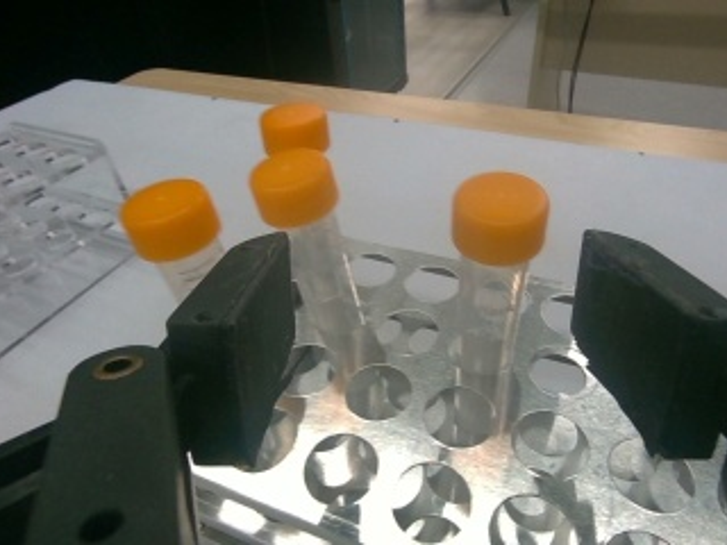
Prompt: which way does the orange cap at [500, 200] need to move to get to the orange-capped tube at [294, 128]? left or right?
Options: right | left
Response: left

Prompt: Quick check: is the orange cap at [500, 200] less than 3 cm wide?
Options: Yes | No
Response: Yes

